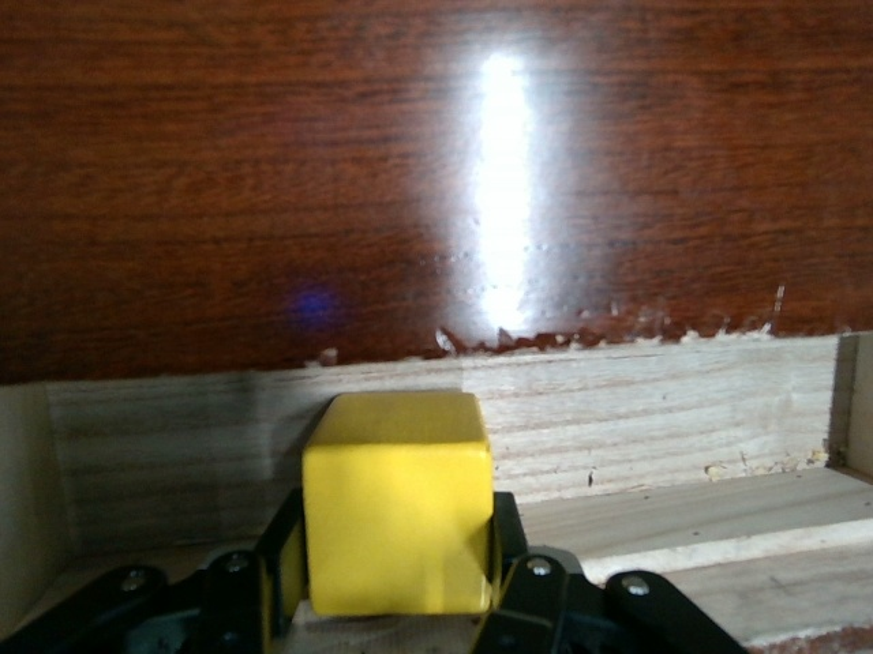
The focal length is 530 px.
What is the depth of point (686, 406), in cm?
21.1
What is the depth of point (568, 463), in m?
0.20
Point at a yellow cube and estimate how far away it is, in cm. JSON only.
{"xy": [398, 503], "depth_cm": 13.6}
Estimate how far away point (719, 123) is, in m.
0.10
